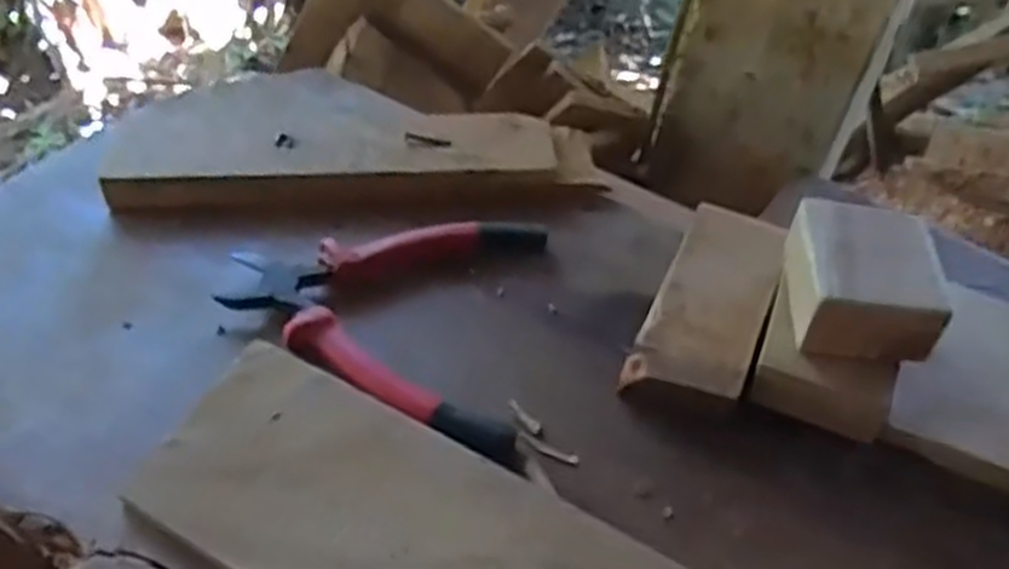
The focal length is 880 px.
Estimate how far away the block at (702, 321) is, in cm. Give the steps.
Edges: (738, 212), (673, 406)
Actual size across the view ≈ 11.1 cm
Size in the image = √((738 − 673)² + (406 − 212)²) = 205 px
Depth = focal length × actual size ÷ size in the image = 880 × 11.1 ÷ 205 = 47.6 cm
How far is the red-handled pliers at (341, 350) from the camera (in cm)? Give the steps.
Edges: (233, 253), (536, 251)
Actual size across the view ≈ 16.4 cm
Size in the image = √((536 − 233)² + (253 − 251)²) = 303 px
Depth = focal length × actual size ÷ size in the image = 880 × 16.4 ÷ 303 = 47.6 cm
